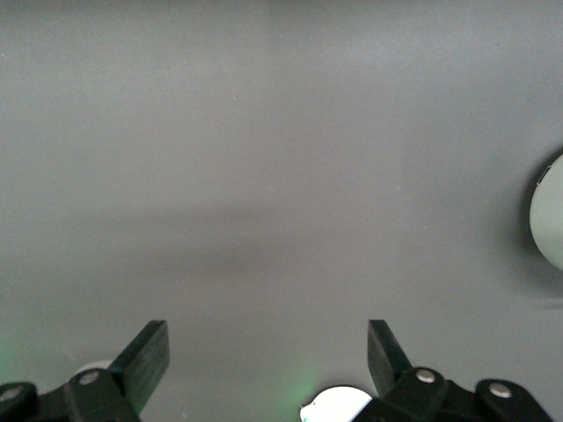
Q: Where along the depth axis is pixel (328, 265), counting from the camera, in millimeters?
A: 629
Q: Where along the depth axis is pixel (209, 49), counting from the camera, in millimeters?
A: 537
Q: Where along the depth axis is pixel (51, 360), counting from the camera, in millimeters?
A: 759
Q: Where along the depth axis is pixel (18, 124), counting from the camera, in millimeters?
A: 602
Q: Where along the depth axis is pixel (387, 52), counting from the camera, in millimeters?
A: 515
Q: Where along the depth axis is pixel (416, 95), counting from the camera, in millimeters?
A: 529
